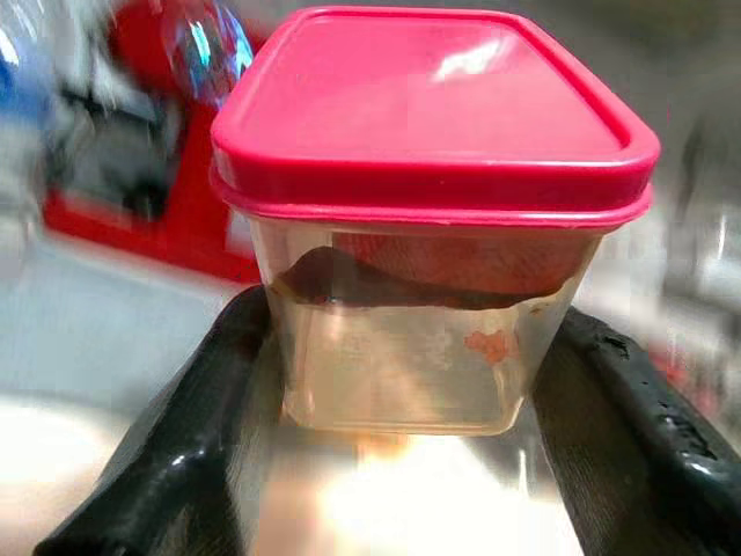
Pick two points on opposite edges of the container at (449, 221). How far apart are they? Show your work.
True size: about 4.9 cm
Opposite edges: (247, 218), (623, 225)
Apparent size = sqrt((623 - 247)^2 + (225 - 218)^2) = 376 px
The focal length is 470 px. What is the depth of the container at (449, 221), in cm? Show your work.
Depth = focal length * true size / apparent size = 470 * 4.9 / 376 = 6.1 cm
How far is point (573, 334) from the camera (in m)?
0.08
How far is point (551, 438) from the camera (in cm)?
8.5
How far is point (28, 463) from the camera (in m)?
0.15
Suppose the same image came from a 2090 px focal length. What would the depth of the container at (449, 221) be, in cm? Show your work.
Depth = focal length * true size / apparent size = 2090 * 4.9 / 376 = 27.2 cm
